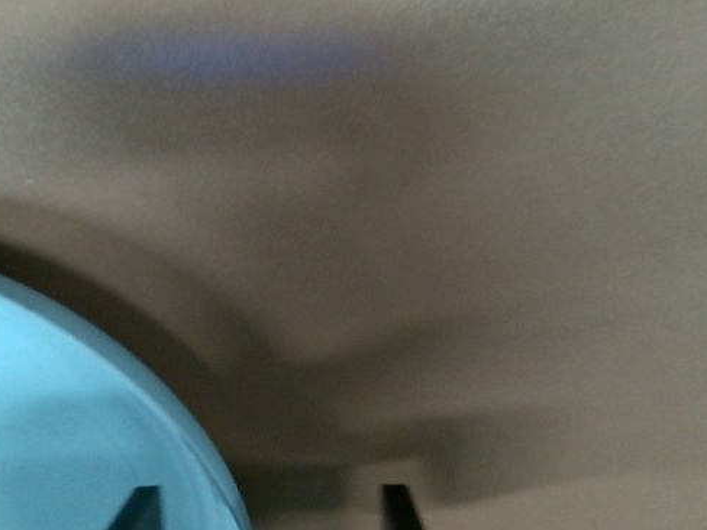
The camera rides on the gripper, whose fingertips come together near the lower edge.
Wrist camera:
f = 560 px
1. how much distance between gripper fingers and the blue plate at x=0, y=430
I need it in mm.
Approximately 83 mm.
